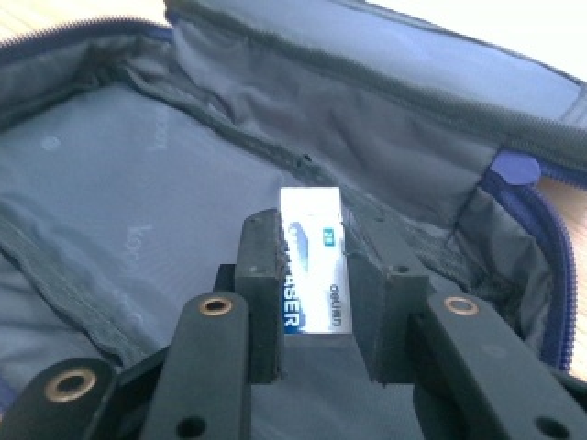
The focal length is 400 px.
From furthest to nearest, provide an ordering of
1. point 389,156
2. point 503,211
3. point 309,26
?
point 309,26 > point 389,156 > point 503,211

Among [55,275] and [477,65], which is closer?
[55,275]

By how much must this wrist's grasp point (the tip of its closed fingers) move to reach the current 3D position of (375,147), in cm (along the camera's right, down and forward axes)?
(2.6, -3.4, 3.8)

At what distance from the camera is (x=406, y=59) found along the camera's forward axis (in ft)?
0.502

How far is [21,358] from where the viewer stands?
100mm

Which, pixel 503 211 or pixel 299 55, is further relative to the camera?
pixel 299 55

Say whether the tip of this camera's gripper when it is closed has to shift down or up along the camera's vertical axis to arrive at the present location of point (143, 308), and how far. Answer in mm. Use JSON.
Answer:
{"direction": "down", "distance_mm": 22}

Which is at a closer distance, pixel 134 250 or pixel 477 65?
pixel 134 250

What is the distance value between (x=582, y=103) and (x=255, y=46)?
12.7 centimetres

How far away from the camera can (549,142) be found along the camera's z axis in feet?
0.390

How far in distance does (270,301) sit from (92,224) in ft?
0.330

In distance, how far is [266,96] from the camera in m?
0.172

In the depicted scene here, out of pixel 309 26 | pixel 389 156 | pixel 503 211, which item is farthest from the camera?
pixel 309 26

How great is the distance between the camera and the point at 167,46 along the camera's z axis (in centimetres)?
19.0

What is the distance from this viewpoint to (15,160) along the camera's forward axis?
157 millimetres

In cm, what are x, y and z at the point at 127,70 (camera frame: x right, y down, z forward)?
(-8.0, -7.2, 18.8)

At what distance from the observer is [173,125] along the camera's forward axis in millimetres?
176

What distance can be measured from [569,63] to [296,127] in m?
0.162

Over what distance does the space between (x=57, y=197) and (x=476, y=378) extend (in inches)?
6.00

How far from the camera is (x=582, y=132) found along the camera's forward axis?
0.115m

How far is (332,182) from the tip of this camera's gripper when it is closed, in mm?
49

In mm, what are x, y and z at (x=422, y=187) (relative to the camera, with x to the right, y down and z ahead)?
(46, -11, 144)

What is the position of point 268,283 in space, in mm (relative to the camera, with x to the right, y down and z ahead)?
(-5, 12, 74)

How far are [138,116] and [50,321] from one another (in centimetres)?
9.9

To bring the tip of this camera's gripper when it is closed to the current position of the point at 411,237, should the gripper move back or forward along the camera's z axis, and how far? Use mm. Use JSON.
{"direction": "forward", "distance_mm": 33}

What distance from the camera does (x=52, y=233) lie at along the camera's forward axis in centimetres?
13.9

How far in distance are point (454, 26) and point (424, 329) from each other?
0.225 m
